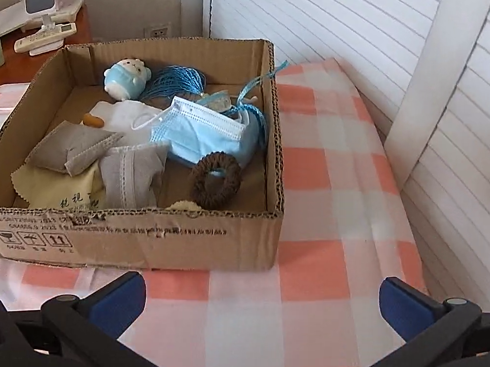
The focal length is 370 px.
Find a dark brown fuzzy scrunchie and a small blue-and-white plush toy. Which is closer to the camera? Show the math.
Dark brown fuzzy scrunchie: pixel (216, 179), depth ≈ 29.8 cm
Small blue-and-white plush toy: pixel (126, 79), depth ≈ 35.9 cm
Depths: 29.8 < 35.9
Closer: dark brown fuzzy scrunchie
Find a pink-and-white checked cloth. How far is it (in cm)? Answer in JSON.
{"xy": [325, 176], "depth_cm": 35.9}
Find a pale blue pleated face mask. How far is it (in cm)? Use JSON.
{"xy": [205, 132], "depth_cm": 31.4}
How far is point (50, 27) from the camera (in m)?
0.617
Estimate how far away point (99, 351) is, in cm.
6.4
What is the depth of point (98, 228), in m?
0.228
